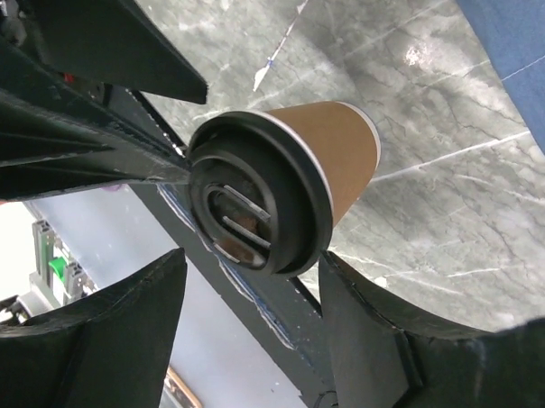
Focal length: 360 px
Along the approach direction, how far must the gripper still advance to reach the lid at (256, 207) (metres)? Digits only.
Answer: 0.022
